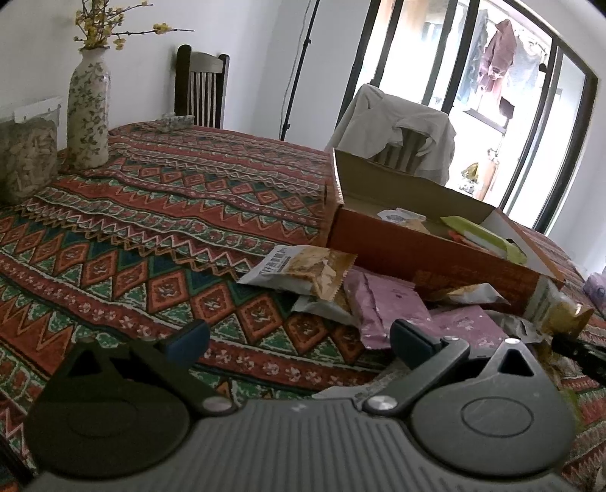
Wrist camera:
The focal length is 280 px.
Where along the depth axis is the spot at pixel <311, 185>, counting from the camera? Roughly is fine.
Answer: ~46 cm
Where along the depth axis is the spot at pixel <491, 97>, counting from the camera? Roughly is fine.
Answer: ~256 cm
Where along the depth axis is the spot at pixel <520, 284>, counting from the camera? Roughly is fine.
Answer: ~25 cm
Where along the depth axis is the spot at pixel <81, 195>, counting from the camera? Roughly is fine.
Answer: ~28 cm
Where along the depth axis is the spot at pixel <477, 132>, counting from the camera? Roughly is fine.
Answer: ~311 cm
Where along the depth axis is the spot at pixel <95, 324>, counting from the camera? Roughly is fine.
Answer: ~15 cm
